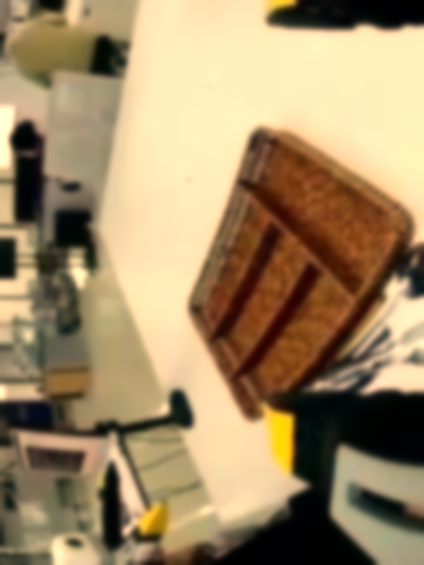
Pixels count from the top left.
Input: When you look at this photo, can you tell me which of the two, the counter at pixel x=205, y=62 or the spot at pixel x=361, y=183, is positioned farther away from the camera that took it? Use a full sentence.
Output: In this photo, of the counter at pixel x=205, y=62 and the spot at pixel x=361, y=183, the more distant one is the counter at pixel x=205, y=62.
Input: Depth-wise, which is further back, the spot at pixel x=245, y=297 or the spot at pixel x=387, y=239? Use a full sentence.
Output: Between the spot at pixel x=387, y=239 and the spot at pixel x=245, y=297, the one that lies farther from the camera is the spot at pixel x=245, y=297.
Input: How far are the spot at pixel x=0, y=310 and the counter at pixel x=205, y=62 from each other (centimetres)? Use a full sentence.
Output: In the real scene, the spot at pixel x=0, y=310 and the counter at pixel x=205, y=62 are separated by 595.7 centimetres, point to point.
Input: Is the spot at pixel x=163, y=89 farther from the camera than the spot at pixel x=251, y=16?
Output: Yes.
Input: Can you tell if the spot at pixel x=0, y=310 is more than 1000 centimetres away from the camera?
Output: No.
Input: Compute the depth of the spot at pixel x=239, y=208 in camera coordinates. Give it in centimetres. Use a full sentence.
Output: The camera is separated from the spot at pixel x=239, y=208 by 49.5 centimetres.
